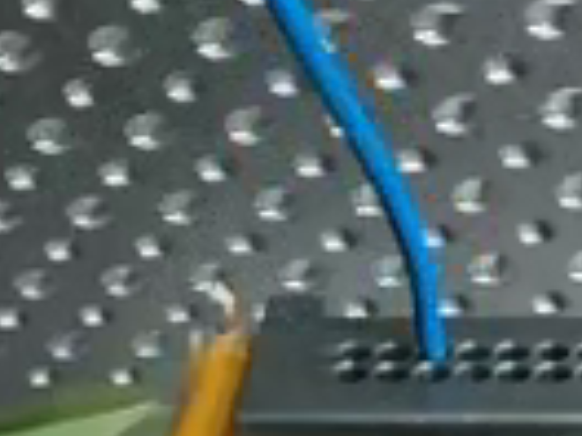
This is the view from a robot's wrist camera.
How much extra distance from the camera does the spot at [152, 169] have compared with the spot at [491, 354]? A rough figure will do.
approx. 6 inches
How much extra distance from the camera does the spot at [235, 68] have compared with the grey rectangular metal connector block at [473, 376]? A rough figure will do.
approx. 5 inches
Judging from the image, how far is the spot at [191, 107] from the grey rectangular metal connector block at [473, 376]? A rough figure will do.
approx. 6 inches
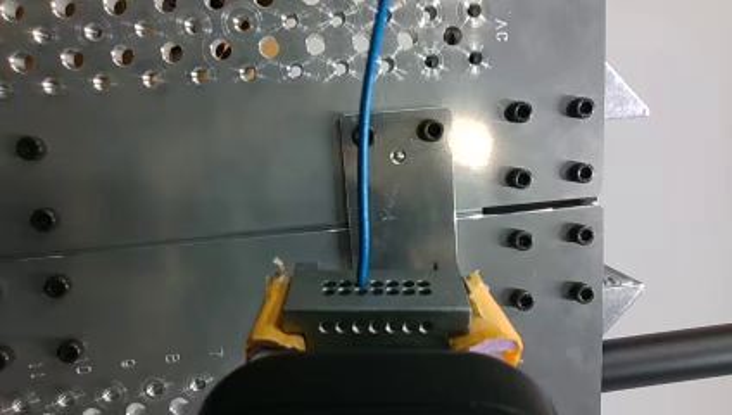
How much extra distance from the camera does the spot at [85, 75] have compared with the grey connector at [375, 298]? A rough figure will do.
approx. 4 inches
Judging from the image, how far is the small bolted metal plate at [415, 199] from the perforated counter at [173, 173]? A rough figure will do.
approx. 4 inches
